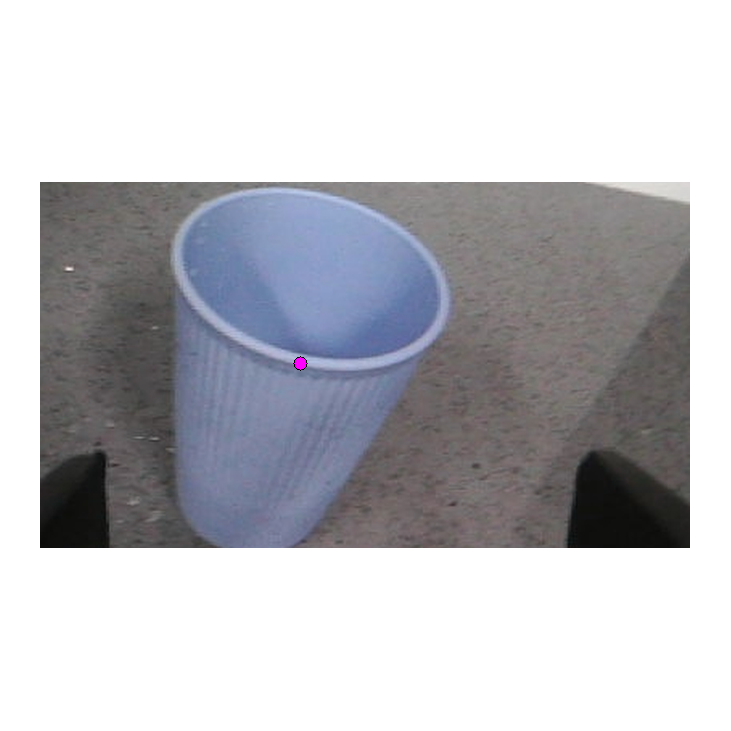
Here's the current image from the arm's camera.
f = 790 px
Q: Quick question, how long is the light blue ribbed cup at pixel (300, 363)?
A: Around 114 millimeters.
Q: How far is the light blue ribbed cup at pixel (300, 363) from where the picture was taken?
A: Around 198 millimeters.
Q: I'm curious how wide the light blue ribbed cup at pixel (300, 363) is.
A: Around 71 millimeters.
